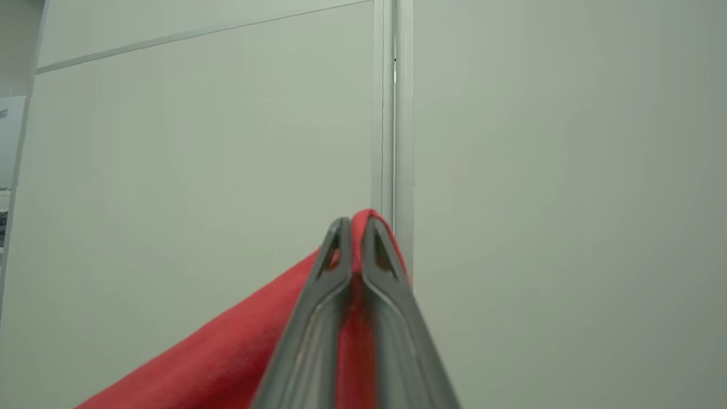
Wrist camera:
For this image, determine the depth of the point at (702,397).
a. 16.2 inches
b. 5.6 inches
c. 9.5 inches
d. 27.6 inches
a. 16.2 inches

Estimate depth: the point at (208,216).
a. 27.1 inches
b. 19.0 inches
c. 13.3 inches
a. 27.1 inches

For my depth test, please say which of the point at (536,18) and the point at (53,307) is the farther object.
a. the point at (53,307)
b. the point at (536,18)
a. the point at (53,307)

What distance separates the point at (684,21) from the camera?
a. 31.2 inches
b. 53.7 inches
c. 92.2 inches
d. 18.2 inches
d. 18.2 inches

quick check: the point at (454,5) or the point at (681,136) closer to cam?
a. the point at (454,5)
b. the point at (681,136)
b. the point at (681,136)

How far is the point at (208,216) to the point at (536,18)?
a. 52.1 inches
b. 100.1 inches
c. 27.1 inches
c. 27.1 inches

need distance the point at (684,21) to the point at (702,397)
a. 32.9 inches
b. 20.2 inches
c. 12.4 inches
b. 20.2 inches

